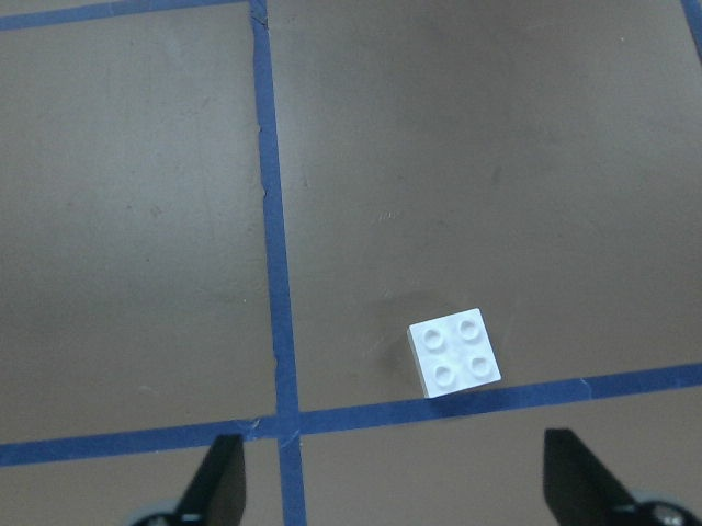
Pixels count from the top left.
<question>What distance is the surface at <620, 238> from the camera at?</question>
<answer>24.8 centimeters</answer>
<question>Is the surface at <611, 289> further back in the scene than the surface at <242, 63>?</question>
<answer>no</answer>
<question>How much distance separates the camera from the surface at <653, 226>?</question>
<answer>24.9 centimeters</answer>
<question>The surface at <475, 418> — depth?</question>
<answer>22.9 centimeters</answer>
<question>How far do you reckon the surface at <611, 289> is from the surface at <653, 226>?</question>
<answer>4.0 centimeters</answer>
